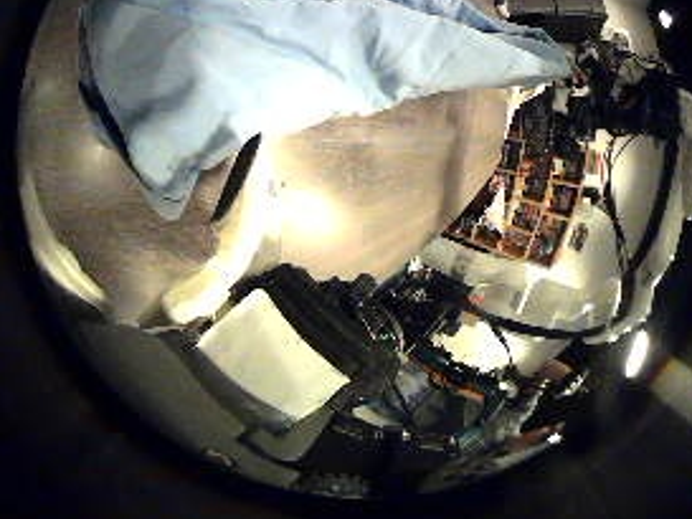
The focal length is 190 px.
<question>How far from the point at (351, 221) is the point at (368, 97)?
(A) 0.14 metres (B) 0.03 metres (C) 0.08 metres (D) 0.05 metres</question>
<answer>A</answer>
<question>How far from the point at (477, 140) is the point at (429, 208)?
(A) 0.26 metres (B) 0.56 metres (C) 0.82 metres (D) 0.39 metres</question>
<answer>A</answer>
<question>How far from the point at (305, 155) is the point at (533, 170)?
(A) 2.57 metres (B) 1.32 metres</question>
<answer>A</answer>
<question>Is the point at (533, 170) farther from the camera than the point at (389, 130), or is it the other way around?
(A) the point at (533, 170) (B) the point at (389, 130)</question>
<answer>A</answer>
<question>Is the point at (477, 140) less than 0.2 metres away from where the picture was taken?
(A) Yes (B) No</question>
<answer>B</answer>
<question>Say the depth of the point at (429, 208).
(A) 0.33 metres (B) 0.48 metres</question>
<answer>A</answer>
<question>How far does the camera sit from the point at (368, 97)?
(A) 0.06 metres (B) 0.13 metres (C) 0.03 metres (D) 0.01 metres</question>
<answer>B</answer>
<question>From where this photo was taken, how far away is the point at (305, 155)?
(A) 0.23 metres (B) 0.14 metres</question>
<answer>B</answer>
